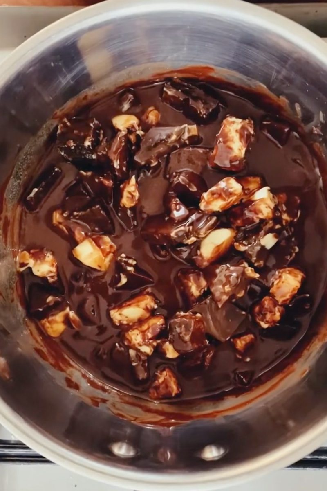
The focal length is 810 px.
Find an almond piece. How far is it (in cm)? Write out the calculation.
Location: (231, 144)
Edges: (222, 168), (241, 119)
Size in pixels = sqrt((241 - 222)**2 + (168 - 119)**2) = 53 px
Actual size ~ 2.5 cm
Depth = focal length * actual size / size in pixels = 810 * 2.5 / 53 = 38.2 cm
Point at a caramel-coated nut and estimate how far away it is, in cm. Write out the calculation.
Location: (133, 309)
Edges: (112, 319), (155, 300)
Size in pixels = sqrt((155 - 112)**2 + (319 - 300)**2) = 47 px
Actual size ~ 2.2 cm
Depth = focal length * actual size / size in pixels = 810 * 2.2 / 47 = 37.9 cm
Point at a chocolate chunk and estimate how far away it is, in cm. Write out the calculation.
Location: (177, 230)
Edges: (140, 233), (216, 224)
Size in pixels = sqrt((216 - 140)**2 + (233 - 224)**2) = 77 px
Actual size ~ 3.5 cm
Depth = focal length * actual size / size in pixels = 810 * 3.5 / 77 = 36.8 cm
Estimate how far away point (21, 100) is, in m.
0.369
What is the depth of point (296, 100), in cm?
38.2
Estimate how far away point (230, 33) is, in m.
0.362
